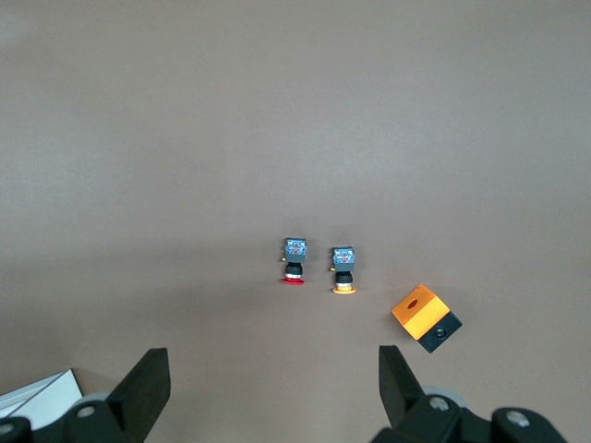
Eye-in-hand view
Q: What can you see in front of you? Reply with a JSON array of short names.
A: ["small blue and black part with a red end", "small blue and black part with a yellow end", "orange and black block", "white object at the lower left edge", "black gripper fingers"]
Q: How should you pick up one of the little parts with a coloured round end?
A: Close the gripper gently across the sides of its body, taking care not to knock the similar part beside it.
Q: From the camera's point of view, is the spot at pixel 313,375 or the orange cube at 424,317 farther away?
A: I think the spot at pixel 313,375.
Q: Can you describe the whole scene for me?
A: I'm looking at a plain, greyish-beige surface that is mostly empty. Two small parts with coloured round ends lie side by side near the middle, with an orange and black block to their right. My black gripper fingers show along the bottom, and a white object pokes in at the lower left.
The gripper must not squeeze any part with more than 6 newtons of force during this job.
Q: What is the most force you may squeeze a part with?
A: 6 newtons
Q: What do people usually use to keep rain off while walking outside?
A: An umbrella
